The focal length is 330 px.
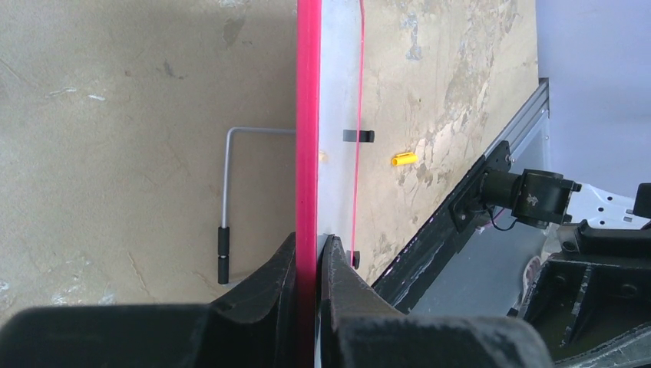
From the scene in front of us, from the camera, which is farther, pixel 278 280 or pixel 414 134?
pixel 414 134

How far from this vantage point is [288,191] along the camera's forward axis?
0.346 m

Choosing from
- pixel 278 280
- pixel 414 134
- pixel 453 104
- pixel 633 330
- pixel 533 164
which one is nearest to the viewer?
pixel 278 280

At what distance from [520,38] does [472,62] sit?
16.6 centimetres

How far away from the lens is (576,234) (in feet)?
0.610

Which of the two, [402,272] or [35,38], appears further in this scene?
[402,272]

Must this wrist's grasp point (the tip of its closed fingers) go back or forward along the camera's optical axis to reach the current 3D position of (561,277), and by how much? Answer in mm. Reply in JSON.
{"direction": "forward", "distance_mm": 33}

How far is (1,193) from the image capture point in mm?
208

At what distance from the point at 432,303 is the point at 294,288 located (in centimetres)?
56.5

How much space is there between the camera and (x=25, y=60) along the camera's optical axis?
0.661 feet

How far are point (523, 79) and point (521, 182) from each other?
24.2 cm

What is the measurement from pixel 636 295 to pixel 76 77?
0.346m

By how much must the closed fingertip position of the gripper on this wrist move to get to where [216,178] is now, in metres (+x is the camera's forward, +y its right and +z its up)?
(0.146, -0.094, 0.032)

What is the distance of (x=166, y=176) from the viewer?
26.7 centimetres

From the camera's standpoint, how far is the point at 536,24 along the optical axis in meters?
0.630

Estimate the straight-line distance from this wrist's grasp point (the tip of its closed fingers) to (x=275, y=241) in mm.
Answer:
211

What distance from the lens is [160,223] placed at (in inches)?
10.72

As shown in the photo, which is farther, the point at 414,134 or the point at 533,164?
the point at 533,164

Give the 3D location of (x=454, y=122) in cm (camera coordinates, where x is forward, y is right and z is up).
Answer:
(51.9, 19.6, 10.2)

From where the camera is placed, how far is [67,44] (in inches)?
8.33

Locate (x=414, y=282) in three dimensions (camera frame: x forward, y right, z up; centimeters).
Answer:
(53.8, 13.6, -15.6)

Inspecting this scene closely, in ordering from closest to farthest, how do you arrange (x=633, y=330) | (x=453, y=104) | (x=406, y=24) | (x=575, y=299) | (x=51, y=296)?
(x=633, y=330), (x=575, y=299), (x=51, y=296), (x=406, y=24), (x=453, y=104)

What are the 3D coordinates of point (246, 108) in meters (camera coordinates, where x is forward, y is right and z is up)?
(0.297, -0.076, 0.071)

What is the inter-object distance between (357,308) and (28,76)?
9.97 inches

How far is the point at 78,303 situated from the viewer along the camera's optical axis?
0.811 feet

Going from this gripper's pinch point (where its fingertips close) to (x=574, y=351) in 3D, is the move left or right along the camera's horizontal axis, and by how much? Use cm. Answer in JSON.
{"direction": "right", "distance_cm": 12.1}

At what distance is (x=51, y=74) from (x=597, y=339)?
0.340m
